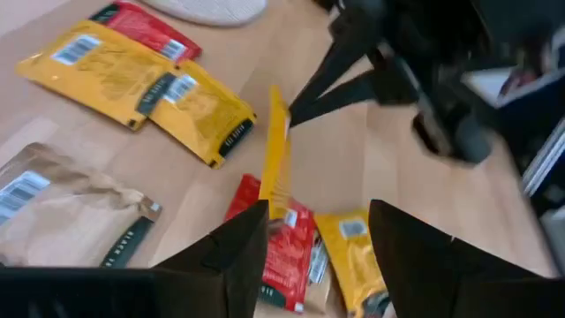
Which is further off, point (86,47) or point (545,197)?
Point (545,197), I'd say.
In the actual world, point (82,87) is how far from point (478,147)?
Approximately 25.4 cm.
Give the depth of point (143,128) relative to the camera.
Somewhere near 19.2 cm.
Estimate the distance from the camera to point (41,45).
I'd estimate 18.4 cm.
Distance of point (86,47) relative to point (41,45)?
Best guess: 2.5 cm.
Point (82,87) — depth?
Point (82,87) sits about 17.8 cm away.
